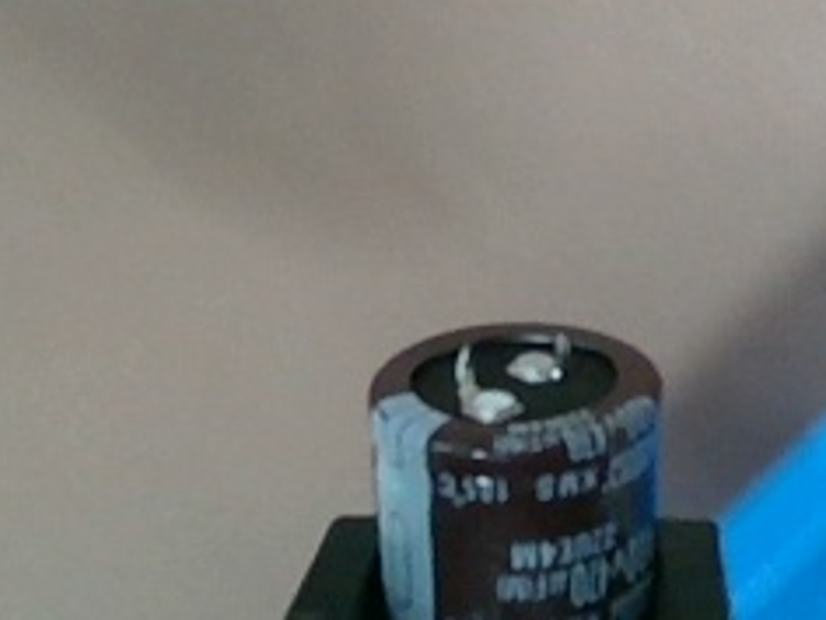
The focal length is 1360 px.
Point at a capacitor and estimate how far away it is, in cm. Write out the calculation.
Location: (512, 432)
Edges: (386, 583), (652, 583)
Apparent span = 652 − 386 = 266 px
True span ≈ 2.7 cm
Distance = focal length × true span ÷ apparent span = 1360 × 2.7 ÷ 266 = 13.8 cm
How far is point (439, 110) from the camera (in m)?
0.250
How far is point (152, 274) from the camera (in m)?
0.261
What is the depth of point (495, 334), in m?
0.151
